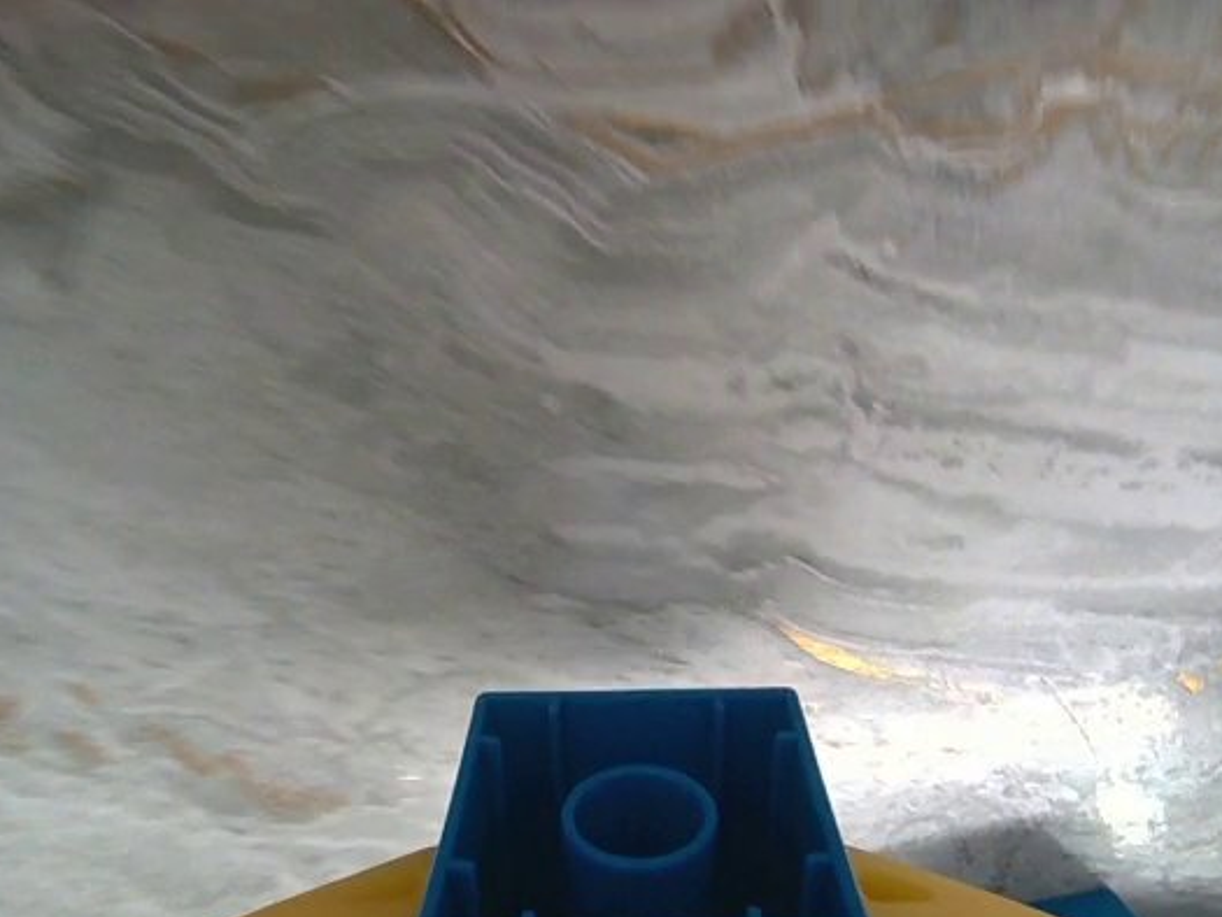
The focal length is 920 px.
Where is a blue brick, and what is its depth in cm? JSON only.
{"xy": [643, 894], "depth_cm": 8.0}
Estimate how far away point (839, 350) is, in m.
0.13
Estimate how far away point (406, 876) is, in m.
0.08
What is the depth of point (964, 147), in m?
0.13
